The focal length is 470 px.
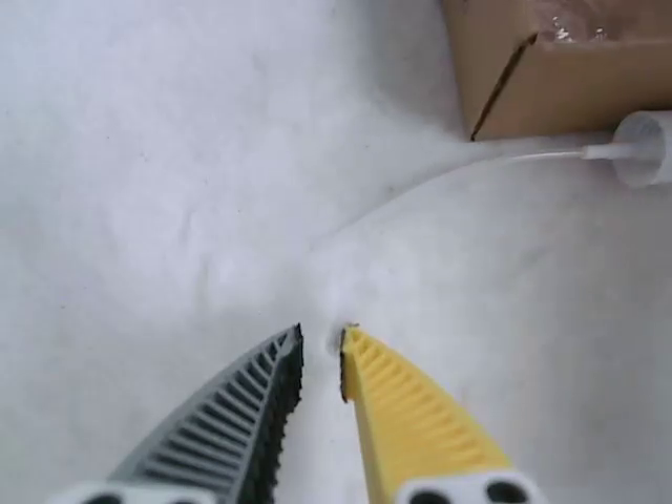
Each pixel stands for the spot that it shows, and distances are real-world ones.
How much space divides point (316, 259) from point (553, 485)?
0.351ft

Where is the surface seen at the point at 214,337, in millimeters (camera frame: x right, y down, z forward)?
(-42, 28, 163)

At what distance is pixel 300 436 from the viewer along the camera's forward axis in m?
0.16

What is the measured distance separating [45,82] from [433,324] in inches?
6.99

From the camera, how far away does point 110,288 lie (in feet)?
0.55

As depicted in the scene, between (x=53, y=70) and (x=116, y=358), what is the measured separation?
0.12m

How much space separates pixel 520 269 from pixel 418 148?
0.06m

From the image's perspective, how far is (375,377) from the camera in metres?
0.12

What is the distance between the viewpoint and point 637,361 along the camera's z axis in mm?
160

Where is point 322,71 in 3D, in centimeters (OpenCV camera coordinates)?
(-0.6, -7.1, 18.5)

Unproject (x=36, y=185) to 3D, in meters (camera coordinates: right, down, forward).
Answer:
(-0.112, -0.026, 0.177)

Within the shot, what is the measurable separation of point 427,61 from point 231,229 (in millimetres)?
100

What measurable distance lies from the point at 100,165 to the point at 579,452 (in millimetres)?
195

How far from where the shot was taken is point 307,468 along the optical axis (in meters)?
0.16

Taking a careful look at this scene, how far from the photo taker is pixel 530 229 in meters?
0.17

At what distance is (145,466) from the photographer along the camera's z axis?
82 millimetres

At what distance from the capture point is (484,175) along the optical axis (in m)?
0.17

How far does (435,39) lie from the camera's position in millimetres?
187
